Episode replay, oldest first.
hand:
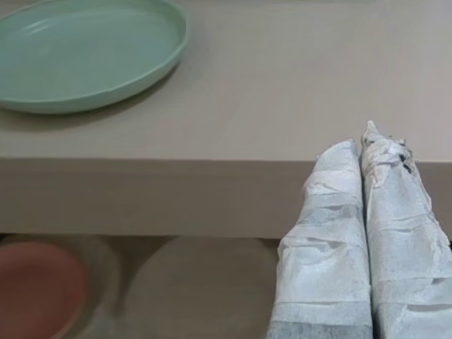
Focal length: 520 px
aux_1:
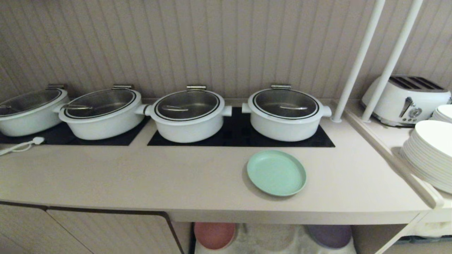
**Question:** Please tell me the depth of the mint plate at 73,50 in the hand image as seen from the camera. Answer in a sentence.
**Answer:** It's about 508 mm away.

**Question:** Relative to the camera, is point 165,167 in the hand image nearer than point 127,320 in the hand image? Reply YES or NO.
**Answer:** YES

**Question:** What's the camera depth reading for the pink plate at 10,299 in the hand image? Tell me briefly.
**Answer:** Estimated at 830 mm.

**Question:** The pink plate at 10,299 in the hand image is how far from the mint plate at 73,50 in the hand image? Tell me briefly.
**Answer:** roughly 476 mm

